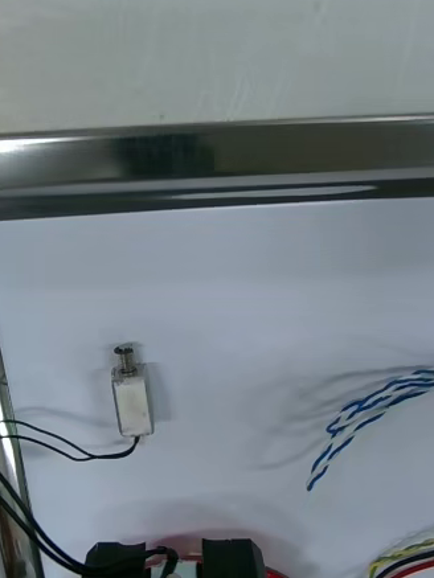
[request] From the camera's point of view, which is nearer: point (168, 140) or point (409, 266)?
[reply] point (168, 140)
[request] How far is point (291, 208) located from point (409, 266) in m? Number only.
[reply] 0.042
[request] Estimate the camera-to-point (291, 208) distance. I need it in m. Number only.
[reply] 0.154
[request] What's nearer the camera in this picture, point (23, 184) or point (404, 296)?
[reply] point (23, 184)
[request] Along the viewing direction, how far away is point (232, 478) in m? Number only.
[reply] 0.183
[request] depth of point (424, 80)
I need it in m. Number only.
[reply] 0.151
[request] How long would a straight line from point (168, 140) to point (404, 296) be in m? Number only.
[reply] 0.093
